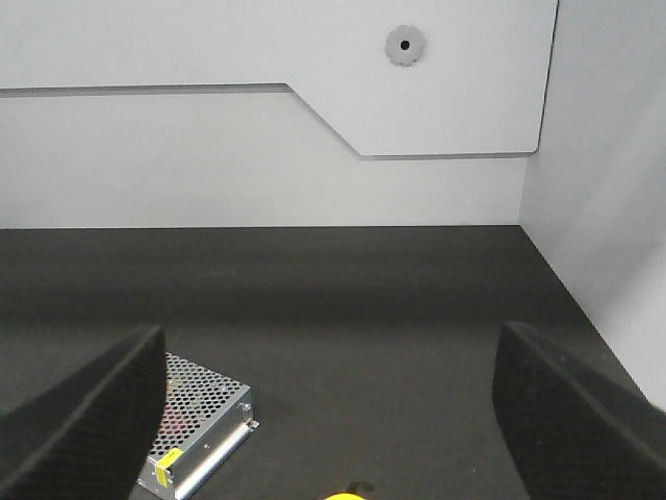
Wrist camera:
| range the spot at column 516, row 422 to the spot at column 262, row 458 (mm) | 371 |
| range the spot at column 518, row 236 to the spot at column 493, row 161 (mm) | 124 |
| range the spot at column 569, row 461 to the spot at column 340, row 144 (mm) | 744 |
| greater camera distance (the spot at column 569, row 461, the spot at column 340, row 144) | spot at column 340, row 144 |
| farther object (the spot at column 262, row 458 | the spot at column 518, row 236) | spot at column 518, row 236 |
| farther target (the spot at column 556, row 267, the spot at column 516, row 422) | spot at column 556, row 267 |
